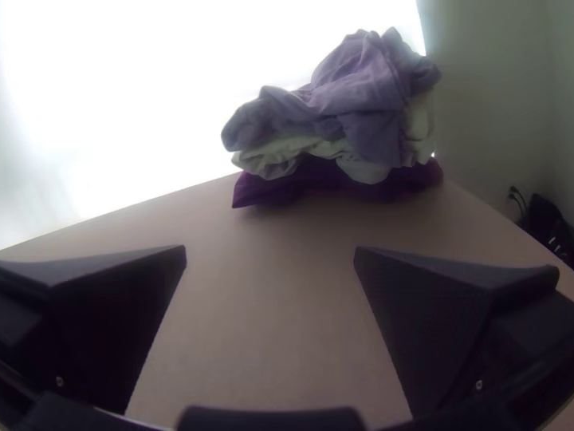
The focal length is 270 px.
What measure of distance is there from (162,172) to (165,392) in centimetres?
62.5

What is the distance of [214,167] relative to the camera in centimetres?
70.6

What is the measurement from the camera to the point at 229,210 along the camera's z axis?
42.4 cm

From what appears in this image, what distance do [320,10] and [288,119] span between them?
470 mm

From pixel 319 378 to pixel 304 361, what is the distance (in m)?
0.02

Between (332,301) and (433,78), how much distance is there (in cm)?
26.4

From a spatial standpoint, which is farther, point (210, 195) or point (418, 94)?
point (210, 195)

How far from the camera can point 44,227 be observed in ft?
2.22

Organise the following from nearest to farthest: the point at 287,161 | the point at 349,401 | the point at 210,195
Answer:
the point at 349,401 → the point at 287,161 → the point at 210,195

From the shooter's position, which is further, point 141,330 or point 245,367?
point 245,367

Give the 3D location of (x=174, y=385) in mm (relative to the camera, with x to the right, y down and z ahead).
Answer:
(-89, 145, 182)

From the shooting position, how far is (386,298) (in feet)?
0.28

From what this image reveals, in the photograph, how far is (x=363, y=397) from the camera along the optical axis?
15.2 centimetres

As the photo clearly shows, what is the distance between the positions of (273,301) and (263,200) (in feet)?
0.54

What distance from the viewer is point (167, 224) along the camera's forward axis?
0.43 meters

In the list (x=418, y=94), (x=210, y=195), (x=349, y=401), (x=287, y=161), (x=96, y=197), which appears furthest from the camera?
(x=96, y=197)

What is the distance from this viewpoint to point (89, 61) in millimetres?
486

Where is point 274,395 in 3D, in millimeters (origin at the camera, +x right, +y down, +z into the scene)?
(-7, 132, 168)

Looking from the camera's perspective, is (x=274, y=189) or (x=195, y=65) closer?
(x=274, y=189)

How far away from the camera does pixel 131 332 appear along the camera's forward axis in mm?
67

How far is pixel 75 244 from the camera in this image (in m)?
0.44

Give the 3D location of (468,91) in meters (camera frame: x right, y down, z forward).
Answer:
(0.597, -0.376, 0.675)

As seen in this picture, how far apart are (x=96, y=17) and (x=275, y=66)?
1.671 ft
